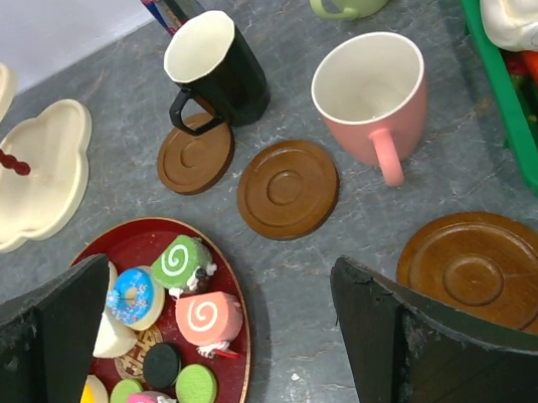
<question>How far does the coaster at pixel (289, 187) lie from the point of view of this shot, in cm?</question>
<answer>40.9 cm.</answer>
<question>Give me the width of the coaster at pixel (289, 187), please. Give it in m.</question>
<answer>0.107 m</answer>
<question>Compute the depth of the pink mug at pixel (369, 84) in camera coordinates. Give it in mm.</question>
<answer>The pink mug at pixel (369, 84) sits about 337 mm away.</answer>
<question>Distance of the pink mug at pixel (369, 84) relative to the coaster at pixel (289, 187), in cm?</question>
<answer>Approximately 12.4 cm.</answer>
